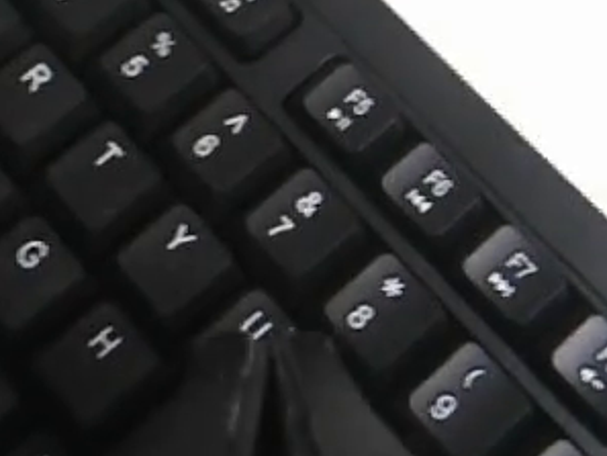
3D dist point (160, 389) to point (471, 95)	71 mm
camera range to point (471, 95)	172 mm
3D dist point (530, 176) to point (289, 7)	50 mm
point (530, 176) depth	168 mm
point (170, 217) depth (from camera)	161 mm
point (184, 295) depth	158 mm
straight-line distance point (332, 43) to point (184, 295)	51 mm
